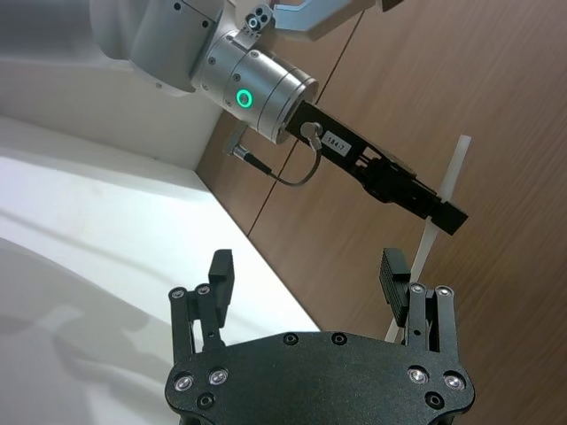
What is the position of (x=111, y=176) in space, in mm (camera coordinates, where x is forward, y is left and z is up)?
(892, 449, 91)

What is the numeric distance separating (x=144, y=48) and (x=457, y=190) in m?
0.479

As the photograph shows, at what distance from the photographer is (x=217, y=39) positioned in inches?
10.11

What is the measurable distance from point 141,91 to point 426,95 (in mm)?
954

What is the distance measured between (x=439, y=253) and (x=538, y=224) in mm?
141

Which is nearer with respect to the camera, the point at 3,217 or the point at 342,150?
the point at 342,150

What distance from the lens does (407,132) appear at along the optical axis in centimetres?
63.6

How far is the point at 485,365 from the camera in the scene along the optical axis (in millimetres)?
476

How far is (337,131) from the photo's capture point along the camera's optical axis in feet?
0.823

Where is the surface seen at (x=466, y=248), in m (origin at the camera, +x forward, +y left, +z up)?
(0.520, -0.272, -0.055)

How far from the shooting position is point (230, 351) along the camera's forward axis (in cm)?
11.9

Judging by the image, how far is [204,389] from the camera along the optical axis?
0.106m

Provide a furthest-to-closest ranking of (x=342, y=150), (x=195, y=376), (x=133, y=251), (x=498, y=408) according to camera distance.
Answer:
(x=133, y=251) > (x=498, y=408) > (x=342, y=150) > (x=195, y=376)

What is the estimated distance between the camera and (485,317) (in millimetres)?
484

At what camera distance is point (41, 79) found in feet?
3.285

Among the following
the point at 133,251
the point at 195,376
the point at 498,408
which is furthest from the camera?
the point at 133,251

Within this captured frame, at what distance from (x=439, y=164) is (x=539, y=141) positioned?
0.142 metres

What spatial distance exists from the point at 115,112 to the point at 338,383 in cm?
126.7

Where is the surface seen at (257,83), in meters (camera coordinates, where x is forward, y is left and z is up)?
(0.252, 0.020, 0.093)

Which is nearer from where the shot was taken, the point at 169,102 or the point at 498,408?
the point at 498,408

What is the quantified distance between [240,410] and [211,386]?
0.042ft

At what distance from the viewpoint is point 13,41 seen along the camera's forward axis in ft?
0.931

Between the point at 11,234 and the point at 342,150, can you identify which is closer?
the point at 342,150
